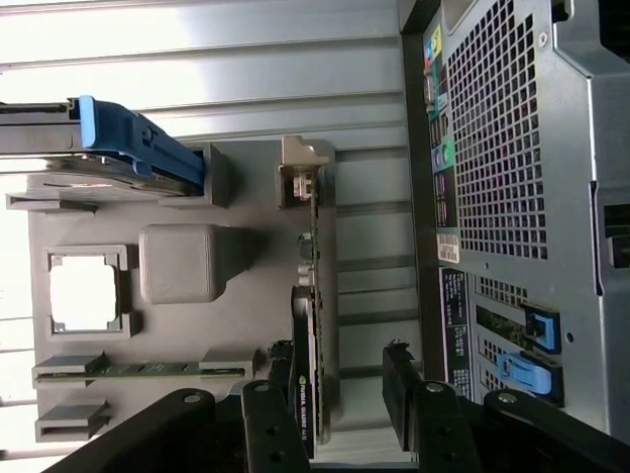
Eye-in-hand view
Find the distance between pixel x=239, y=362 and the camera. Report lengths in centimetres. Leave out the unit.
26.1
Please tell me the depth of pixel x=80, y=9 as seen from the camera. Report lengths in centimetres. Leave out the unit.
28.7
what is distance of pixel x=277, y=283 to the camera
Report lengths in centimetres. Leave out the unit.
28.5
How far is pixel x=18, y=372 from where the picture was taken, in centimetres? Leave out the unit.
29.2
Less than 70 cm from the camera: is that where pixel x=318, y=140 is? True or false?
True.
Guess how far pixel x=548, y=101 is from the lens. Report lengths in centimetres. Leave out the unit.
14.0
Estimate depth: pixel x=95, y=49. Report lengths in centimetres. Leave out the unit.
28.7
